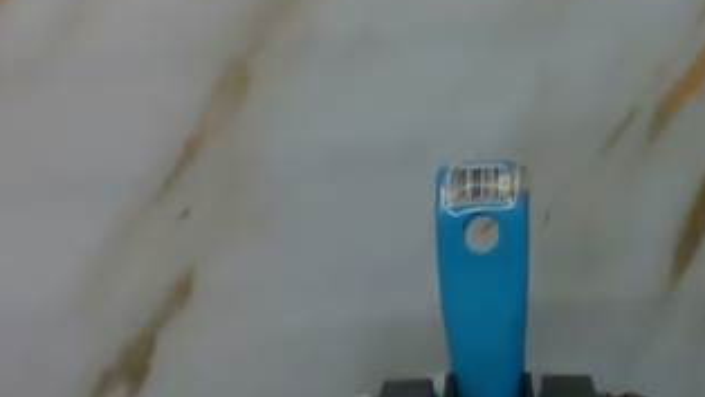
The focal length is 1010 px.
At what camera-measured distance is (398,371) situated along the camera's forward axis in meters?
0.307

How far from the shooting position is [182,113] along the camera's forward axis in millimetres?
333

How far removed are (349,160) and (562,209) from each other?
6.9 cm

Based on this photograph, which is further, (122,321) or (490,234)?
(122,321)

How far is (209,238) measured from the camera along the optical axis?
322 mm

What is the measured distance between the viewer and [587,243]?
311mm

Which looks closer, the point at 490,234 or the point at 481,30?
the point at 490,234

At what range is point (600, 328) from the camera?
1.000ft

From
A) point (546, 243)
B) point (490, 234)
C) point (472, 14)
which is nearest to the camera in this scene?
point (490, 234)

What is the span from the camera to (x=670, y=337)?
302mm

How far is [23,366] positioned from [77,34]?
10.4 centimetres

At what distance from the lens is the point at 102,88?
0.337 metres

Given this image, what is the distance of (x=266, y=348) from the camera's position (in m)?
0.312

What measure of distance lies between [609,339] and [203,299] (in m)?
0.123

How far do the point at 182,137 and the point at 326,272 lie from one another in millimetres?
63

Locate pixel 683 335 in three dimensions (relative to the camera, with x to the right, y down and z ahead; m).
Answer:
(0.100, 0.042, 0.302)

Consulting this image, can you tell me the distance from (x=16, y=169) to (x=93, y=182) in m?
0.024

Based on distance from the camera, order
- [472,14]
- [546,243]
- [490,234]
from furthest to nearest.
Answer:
[472,14] > [546,243] > [490,234]

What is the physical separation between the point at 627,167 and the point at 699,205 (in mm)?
26

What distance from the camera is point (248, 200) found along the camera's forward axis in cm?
32.4

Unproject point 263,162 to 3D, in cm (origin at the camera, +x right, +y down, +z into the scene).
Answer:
(-2.8, -1.1, 32.7)

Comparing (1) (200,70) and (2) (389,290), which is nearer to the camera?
(2) (389,290)

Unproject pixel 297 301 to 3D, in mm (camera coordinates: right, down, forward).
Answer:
(-16, 31, 315)
